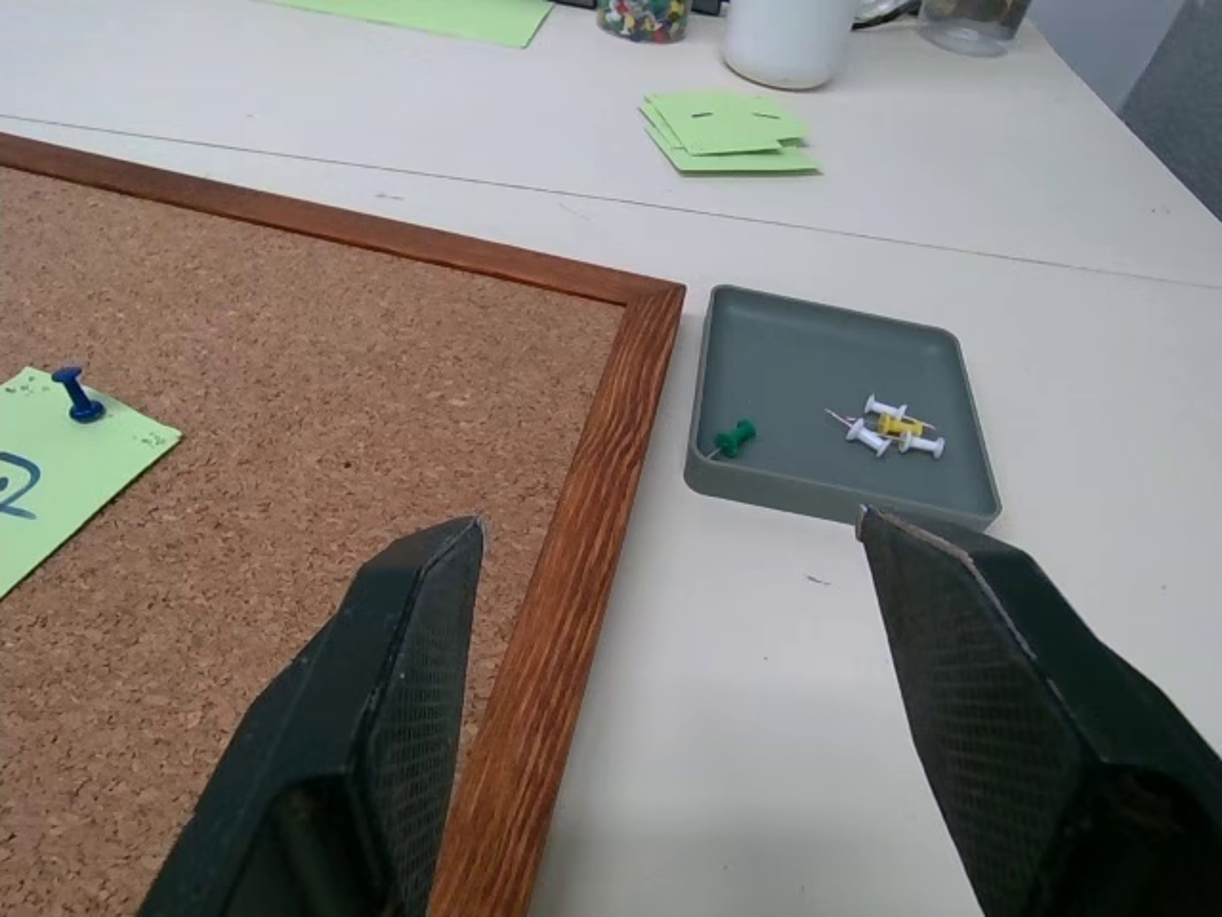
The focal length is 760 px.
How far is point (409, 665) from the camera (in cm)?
7.0
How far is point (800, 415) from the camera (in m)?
0.244
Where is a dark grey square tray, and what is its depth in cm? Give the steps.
Pixel: (802, 354)
Edges: (695, 385), (983, 443)
Apparent size = sqrt((983 - 695)^2 + (443 - 385)^2) = 294 px
Real size ≈ 9.4 cm
Depth = focal length * real size / apparent size = 760 * 9.4 / 294 = 24.3 cm
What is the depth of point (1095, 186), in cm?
41.7
